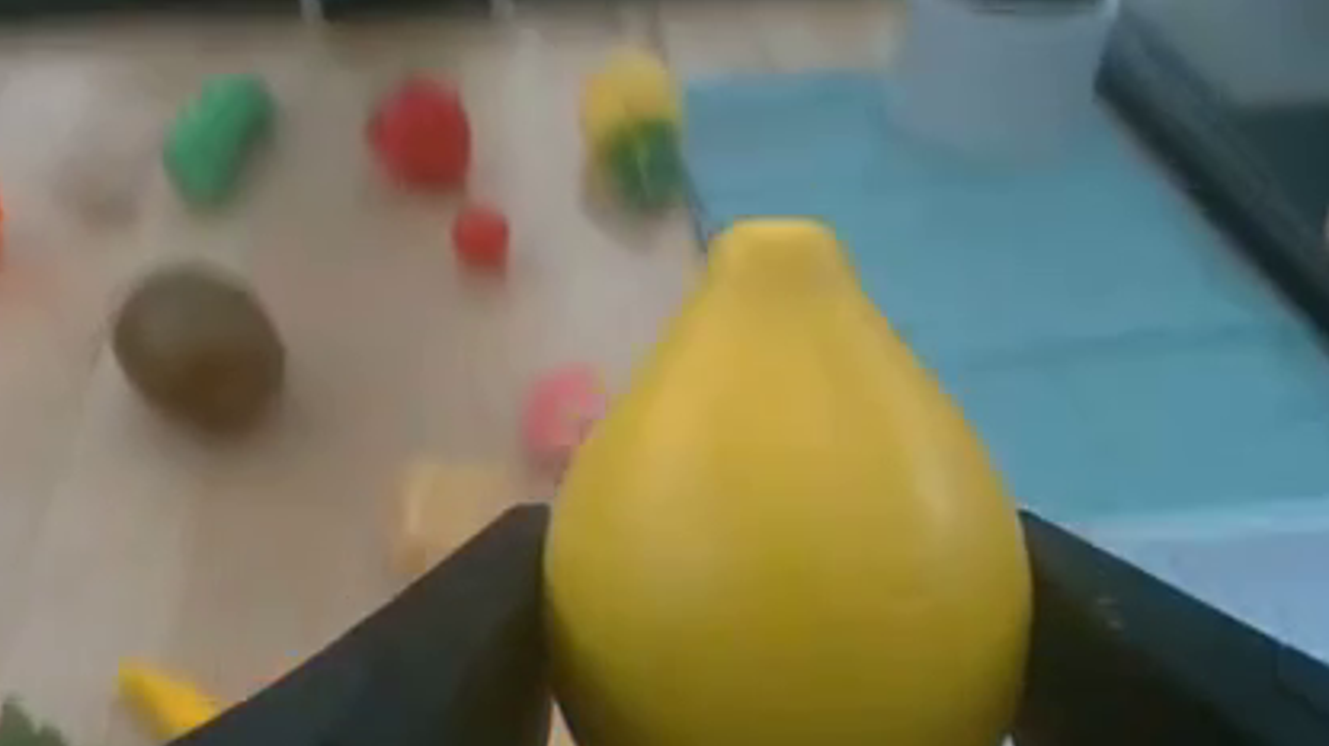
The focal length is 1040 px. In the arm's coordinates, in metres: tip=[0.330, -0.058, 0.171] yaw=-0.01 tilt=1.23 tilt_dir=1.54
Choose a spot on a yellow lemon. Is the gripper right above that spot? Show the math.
Yellow lemon: at (789, 600)
Where the gripper would land: (752, 575)
Offset right in the image ≈ 0.000 m
Offset up in the image ≈ -0.020 m
Image right, in the arm's axes = (cos(yaw), sin(yaw)) = (cos(-0.01), sin(-0.01)) = (1.000, -0.010)
Image up, in the arm's axes = (-sin(yaw), cos(yaw)) = (0.010, 1.000)
Move = offset right × image right + offset up × image up = 0.000 × (1.000, -0.010) + (-0.020) × (0.010, 1.000) = (0.000, -0.020) m
Target = tip + move = (0.330, -0.058) + (0.000, -0.020) = (0.330, -0.078) m
Length of the move = √(0.000² + (-0.020)²) = 0.02000 m
Lined up (within 0.02 m)? 0.02000 ≥ 0.02, so no
